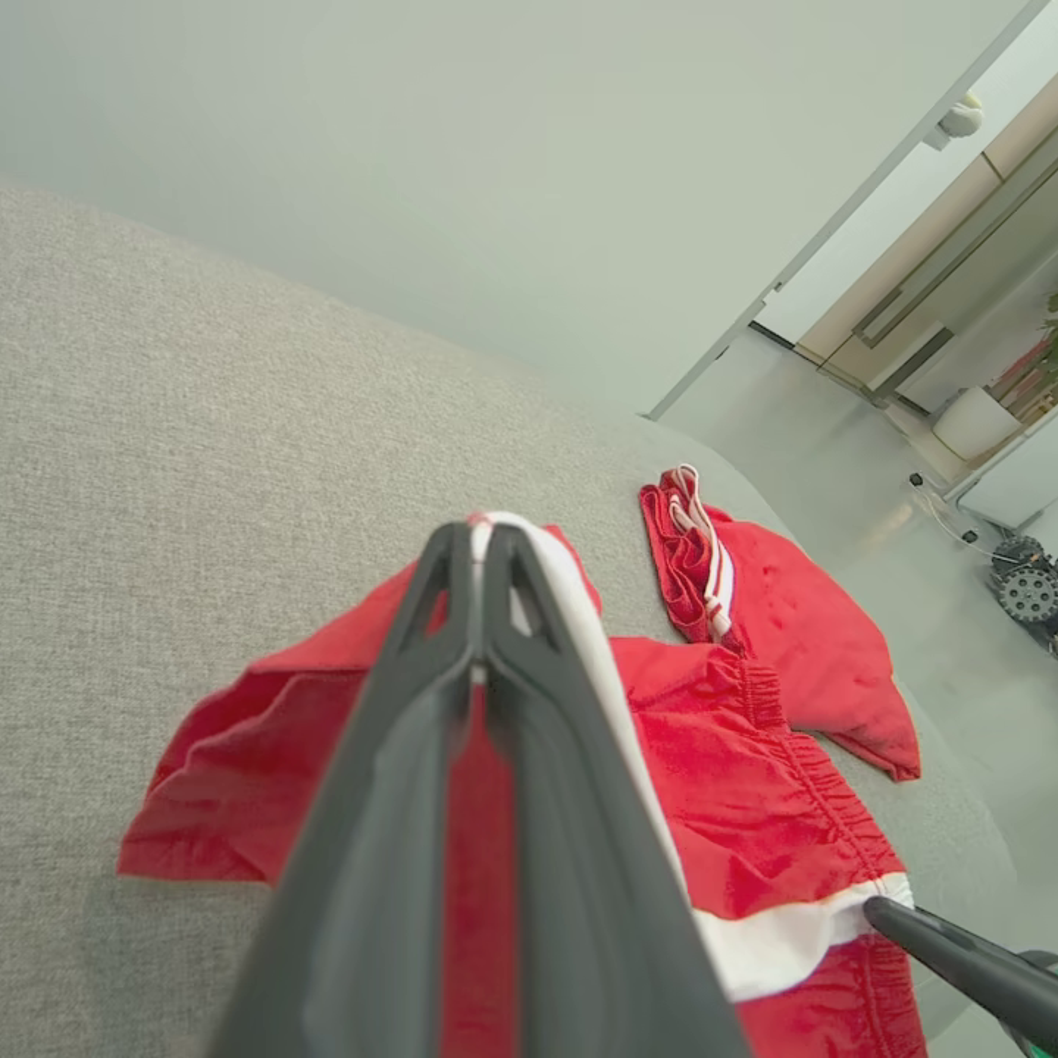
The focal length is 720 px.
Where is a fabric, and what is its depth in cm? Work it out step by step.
Pixel: (750, 592)
Edge pixels: (642, 509), (915, 736)
Size in the image = √((915 − 642)² + (736 − 509)²) = 355 px
True size ≈ 22.2 cm
Distance = focal length × true size / size in the image = 720 × 22.2 / 355 = 45.0 cm
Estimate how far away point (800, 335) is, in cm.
358.1
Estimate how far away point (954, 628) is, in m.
2.242
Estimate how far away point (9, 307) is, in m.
0.281
